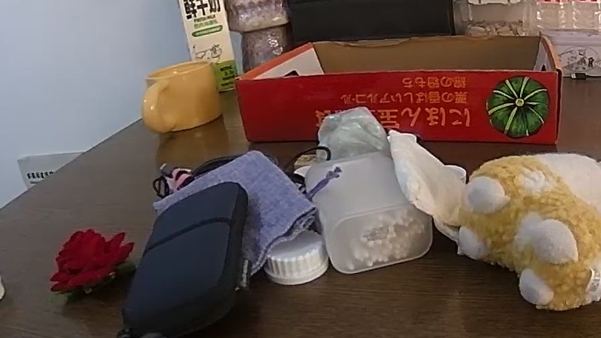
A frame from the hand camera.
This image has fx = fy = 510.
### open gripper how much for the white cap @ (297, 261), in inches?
1.5 inches

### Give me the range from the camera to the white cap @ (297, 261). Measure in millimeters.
298 millimeters

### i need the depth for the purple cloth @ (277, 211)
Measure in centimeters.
32.7 centimeters

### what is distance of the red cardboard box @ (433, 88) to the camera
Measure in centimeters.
45.6 centimeters

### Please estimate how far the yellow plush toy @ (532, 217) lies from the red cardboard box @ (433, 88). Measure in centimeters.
24.3 centimeters

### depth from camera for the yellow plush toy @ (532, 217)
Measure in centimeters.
24.5 centimeters

